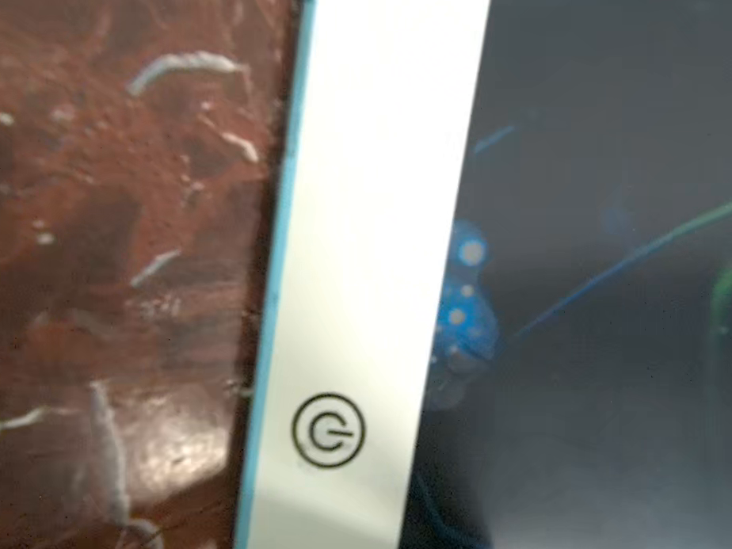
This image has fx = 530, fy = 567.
### Does the round button fit in 3 centimetres of space side to side? Answer yes or no.
Yes

### I want to know how far the round button is from the camera. [cm] No need to be exact. Spell it out.
Ten centimetres

